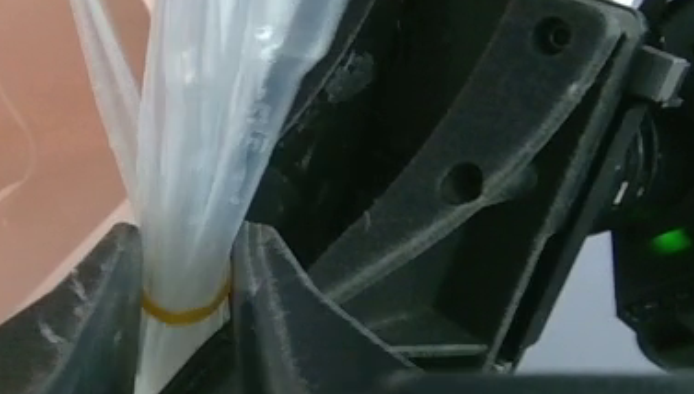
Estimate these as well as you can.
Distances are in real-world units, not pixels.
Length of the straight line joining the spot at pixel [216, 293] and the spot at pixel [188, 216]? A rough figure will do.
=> roughly 17 mm
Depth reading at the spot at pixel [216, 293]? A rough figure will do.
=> roughly 153 mm
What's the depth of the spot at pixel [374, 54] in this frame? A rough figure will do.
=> roughly 188 mm
